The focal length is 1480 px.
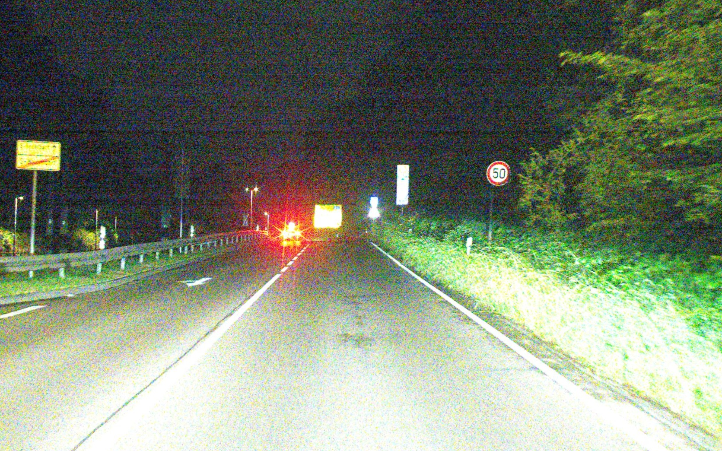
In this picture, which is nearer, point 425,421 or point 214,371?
point 425,421

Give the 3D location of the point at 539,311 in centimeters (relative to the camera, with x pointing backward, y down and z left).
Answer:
(-1975, 114, -239)

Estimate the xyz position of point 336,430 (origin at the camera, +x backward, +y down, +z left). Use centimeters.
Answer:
(-1050, 145, 18)

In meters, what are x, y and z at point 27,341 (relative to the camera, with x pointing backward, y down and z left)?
(-18.27, 1.43, 4.12)

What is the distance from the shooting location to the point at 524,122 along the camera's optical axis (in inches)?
1562

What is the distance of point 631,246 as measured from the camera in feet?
62.1

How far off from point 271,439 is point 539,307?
10.1 metres

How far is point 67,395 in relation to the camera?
41.8ft

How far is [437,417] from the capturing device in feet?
37.1

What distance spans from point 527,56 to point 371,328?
2472 centimetres

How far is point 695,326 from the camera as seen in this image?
47.6ft

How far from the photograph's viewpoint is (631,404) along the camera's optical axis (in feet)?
39.6

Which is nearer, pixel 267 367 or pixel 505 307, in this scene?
pixel 267 367

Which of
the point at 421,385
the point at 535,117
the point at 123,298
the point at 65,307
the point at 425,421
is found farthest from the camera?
the point at 535,117

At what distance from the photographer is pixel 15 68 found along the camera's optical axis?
260ft

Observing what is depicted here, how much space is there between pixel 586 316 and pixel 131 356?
200 inches

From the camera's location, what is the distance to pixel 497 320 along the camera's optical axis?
70.3 feet

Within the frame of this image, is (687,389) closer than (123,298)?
Yes

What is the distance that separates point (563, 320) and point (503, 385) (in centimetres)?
444

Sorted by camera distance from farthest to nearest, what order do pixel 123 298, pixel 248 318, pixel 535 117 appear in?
pixel 535 117, pixel 123 298, pixel 248 318

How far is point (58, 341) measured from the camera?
59.9 feet

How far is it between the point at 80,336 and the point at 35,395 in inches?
253

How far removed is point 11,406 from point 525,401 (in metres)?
4.19
